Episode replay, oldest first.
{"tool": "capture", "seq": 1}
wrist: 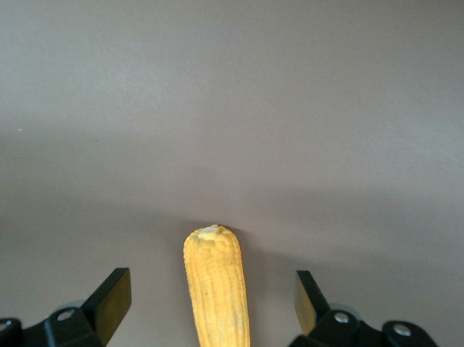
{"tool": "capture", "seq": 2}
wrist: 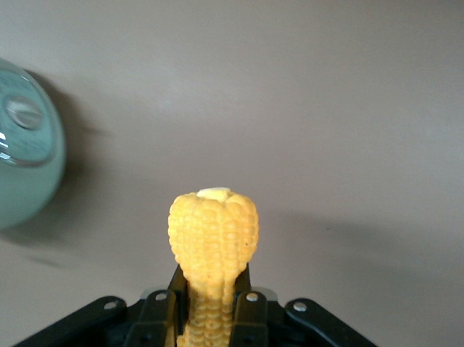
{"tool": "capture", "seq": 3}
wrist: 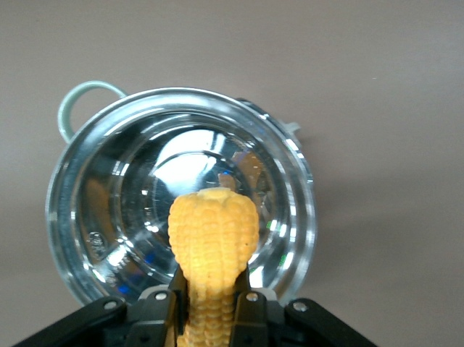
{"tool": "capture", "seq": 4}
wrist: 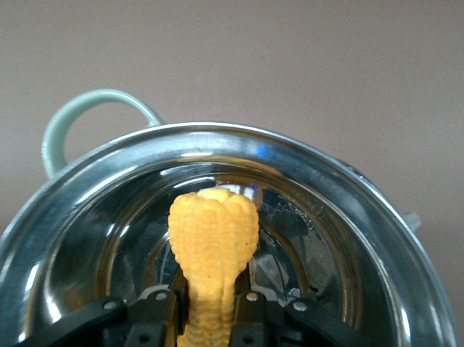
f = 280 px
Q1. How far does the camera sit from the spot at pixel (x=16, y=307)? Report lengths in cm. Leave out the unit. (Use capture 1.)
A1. 30.7

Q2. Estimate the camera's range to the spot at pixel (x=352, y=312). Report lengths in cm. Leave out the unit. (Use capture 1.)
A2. 26.8

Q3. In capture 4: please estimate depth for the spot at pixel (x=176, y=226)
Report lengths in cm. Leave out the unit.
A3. 13.6

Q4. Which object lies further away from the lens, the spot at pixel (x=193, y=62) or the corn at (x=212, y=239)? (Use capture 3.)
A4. spot at pixel (x=193, y=62)

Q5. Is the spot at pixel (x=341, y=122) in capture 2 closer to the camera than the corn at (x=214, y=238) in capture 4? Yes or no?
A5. no

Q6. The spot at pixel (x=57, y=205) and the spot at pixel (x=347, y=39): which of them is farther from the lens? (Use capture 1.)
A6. spot at pixel (x=57, y=205)

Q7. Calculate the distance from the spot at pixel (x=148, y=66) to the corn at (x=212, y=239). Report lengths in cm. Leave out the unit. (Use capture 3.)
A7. 31.2

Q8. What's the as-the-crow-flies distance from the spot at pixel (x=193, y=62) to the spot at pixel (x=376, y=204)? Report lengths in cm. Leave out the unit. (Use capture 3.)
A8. 30.5

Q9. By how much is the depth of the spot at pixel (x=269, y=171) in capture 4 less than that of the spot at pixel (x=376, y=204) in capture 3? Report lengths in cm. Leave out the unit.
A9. 22.6

